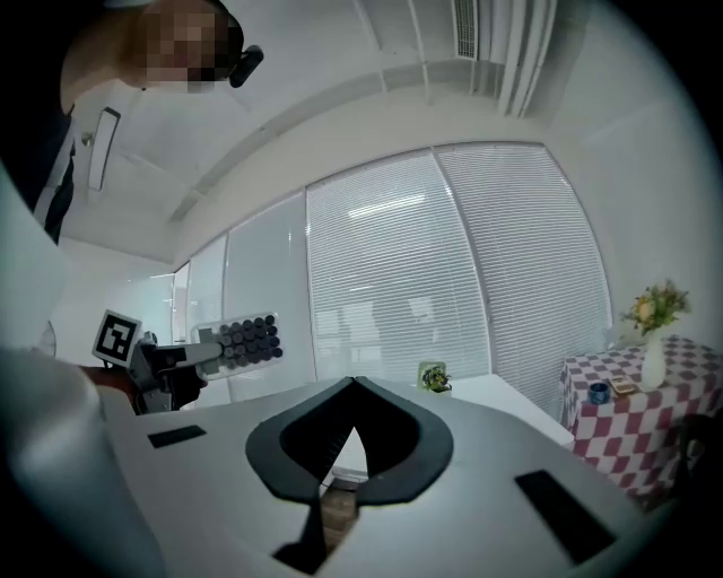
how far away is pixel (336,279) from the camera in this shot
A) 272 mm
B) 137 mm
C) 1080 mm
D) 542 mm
C
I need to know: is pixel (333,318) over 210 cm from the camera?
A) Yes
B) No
B
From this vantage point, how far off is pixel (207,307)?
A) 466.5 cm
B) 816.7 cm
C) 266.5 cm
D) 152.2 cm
D
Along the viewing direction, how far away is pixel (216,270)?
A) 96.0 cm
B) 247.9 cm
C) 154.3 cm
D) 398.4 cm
C
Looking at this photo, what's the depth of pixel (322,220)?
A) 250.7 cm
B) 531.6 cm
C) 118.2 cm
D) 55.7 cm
C
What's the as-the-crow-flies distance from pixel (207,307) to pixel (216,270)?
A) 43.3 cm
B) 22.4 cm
A
